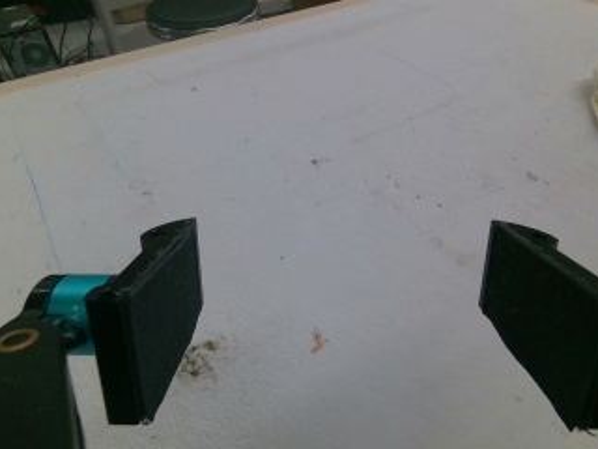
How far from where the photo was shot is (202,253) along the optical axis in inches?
8.97

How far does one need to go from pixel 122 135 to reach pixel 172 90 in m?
0.077

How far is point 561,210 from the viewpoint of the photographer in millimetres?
246

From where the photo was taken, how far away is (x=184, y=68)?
1.316 feet

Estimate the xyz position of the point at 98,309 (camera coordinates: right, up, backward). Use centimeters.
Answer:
(-3.3, -1.4, -6.8)

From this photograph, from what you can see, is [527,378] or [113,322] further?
[527,378]

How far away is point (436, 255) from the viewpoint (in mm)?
224

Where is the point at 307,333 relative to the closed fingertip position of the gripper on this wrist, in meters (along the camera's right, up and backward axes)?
(-0.007, -0.044, -0.078)

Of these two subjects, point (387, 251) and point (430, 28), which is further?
point (430, 28)

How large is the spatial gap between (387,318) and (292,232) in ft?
0.246

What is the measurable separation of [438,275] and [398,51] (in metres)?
0.294

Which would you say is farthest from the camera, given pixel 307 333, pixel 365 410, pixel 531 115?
pixel 531 115

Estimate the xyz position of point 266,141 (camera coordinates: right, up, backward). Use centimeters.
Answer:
(-2.5, 6.3, -30.6)

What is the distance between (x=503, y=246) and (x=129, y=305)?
8.0 cm

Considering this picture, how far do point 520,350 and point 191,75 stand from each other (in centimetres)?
37.7

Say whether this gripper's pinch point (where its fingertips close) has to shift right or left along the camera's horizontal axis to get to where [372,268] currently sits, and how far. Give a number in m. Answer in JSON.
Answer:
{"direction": "right", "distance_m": 0.029}

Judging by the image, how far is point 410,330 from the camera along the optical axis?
7.53 inches

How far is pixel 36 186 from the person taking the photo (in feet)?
0.900

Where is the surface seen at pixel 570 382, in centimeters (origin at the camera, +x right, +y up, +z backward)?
(4.9, -2.8, -7.1)

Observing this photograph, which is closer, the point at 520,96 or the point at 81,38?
the point at 520,96

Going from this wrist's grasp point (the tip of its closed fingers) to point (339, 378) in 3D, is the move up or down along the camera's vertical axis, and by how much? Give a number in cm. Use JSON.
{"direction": "down", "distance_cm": 5.9}

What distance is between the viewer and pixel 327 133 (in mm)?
311

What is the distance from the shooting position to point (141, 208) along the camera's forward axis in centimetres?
25.6

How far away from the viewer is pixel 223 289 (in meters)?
0.210

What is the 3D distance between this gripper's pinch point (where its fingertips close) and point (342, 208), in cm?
14.1

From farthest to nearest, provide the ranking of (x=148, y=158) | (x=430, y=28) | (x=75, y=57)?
(x=75, y=57) > (x=430, y=28) > (x=148, y=158)

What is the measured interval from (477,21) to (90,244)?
481 millimetres
